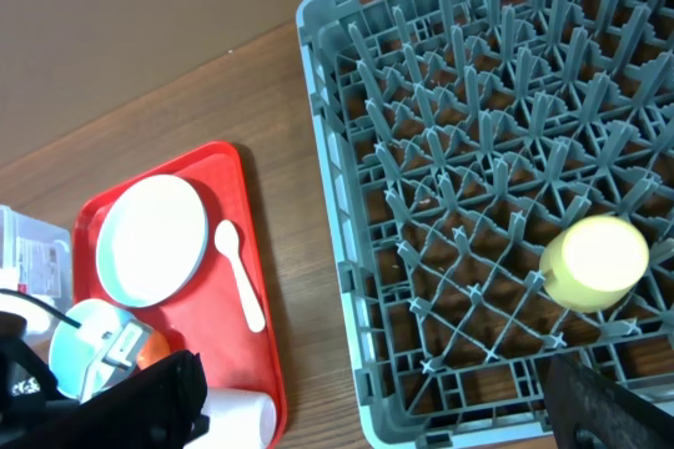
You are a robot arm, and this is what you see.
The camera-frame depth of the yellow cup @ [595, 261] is 29.3cm.
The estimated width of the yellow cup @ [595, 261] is 8.6cm.
